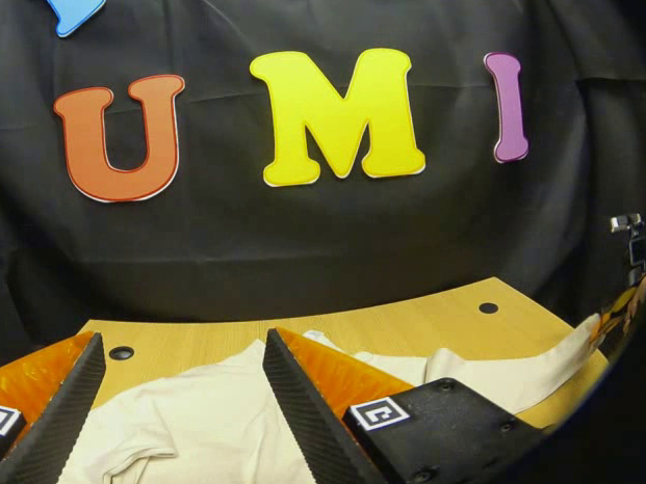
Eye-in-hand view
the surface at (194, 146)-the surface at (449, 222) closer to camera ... the surface at (194, 146)
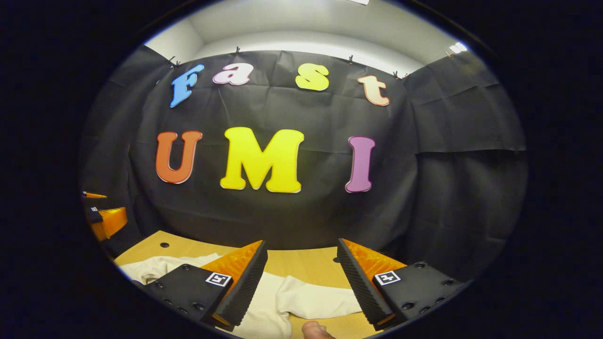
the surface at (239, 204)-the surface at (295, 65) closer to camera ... the surface at (239, 204)
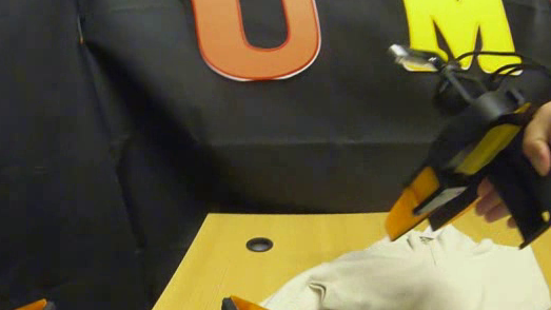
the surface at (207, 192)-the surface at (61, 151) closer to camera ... the surface at (61, 151)
